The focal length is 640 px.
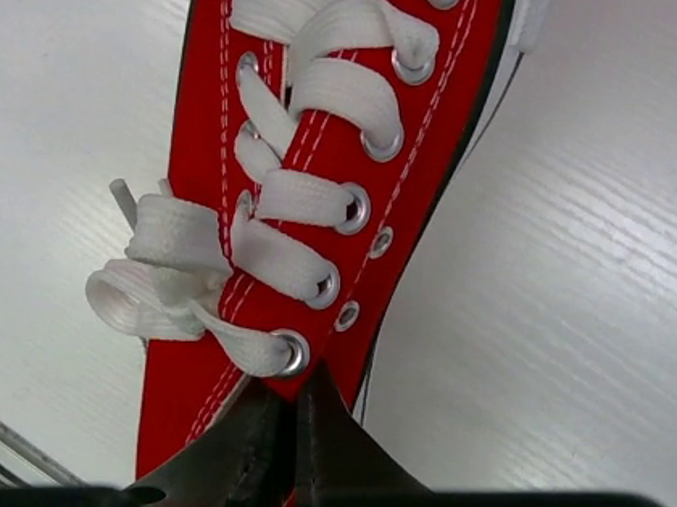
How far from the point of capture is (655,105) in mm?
222

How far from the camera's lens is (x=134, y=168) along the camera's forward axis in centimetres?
25.7

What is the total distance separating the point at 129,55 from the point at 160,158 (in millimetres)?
42

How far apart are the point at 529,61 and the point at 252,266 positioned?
0.151 metres

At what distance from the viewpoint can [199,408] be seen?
0.156m

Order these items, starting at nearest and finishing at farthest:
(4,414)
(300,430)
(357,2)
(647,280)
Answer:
(300,430), (357,2), (647,280), (4,414)

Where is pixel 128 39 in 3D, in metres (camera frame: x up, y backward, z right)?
(0.085, -0.254, -0.083)

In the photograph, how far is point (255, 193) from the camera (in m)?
0.135

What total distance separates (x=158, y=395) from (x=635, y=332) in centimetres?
16.5

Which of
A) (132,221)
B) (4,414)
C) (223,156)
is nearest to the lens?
(223,156)

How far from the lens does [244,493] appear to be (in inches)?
2.84

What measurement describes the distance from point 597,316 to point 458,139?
0.424 feet

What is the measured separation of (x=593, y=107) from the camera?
0.225 metres

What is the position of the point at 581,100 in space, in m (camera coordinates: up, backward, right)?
(0.053, -0.226, 0.084)

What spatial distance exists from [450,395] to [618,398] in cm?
5.9

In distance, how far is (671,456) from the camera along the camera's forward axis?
0.745ft

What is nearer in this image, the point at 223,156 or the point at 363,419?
the point at 223,156

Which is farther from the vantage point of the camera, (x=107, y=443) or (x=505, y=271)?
(x=107, y=443)

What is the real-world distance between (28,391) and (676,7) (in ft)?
0.961

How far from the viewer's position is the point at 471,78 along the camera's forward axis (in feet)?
0.412

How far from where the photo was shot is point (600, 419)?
23.1 centimetres

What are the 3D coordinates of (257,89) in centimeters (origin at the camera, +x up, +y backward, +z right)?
(3.5, -13.6, -1.7)

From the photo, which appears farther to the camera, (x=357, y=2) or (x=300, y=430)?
(x=357, y=2)
